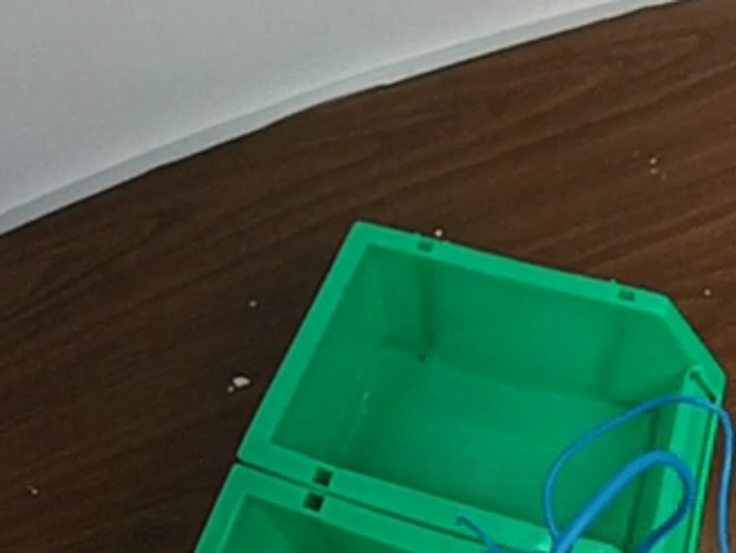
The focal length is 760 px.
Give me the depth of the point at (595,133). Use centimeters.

About 46 centimeters from the camera.

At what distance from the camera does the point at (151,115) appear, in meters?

I'd estimate 0.50 meters.

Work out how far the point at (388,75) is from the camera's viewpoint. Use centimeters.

Its depth is about 52 centimeters.

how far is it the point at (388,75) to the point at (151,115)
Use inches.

My estimate is 7 inches.

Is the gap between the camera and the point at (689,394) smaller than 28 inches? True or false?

true

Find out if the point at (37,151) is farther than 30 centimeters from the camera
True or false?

true

